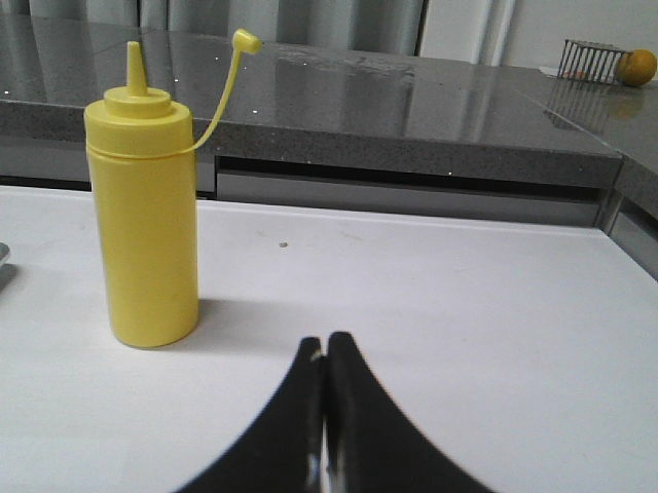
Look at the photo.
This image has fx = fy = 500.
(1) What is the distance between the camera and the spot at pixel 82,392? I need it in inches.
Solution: 12.7
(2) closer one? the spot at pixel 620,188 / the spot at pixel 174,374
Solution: spot at pixel 174,374
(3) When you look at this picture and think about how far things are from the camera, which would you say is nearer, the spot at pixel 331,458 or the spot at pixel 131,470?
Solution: spot at pixel 331,458
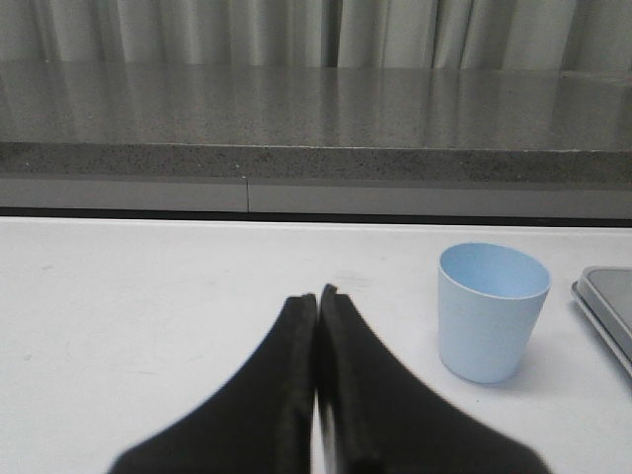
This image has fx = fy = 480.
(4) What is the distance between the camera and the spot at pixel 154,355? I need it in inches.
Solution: 14.8
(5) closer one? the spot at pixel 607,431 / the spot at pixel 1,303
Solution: spot at pixel 607,431
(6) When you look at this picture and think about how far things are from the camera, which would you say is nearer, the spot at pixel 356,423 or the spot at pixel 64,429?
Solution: spot at pixel 356,423
